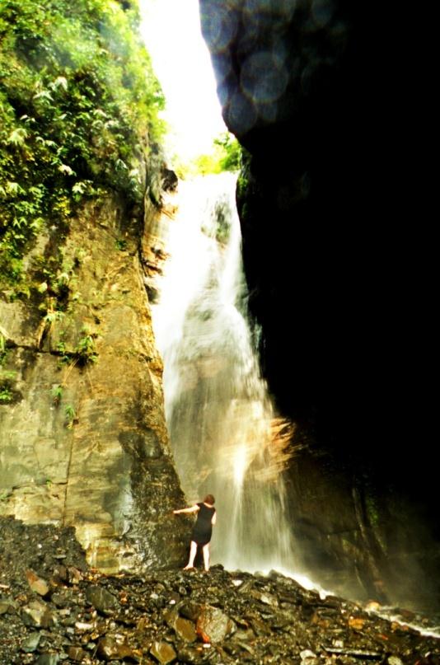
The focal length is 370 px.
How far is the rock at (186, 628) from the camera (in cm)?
393.8
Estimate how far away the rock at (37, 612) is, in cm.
379.2
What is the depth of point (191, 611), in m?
4.156
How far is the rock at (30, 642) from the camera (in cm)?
348.4
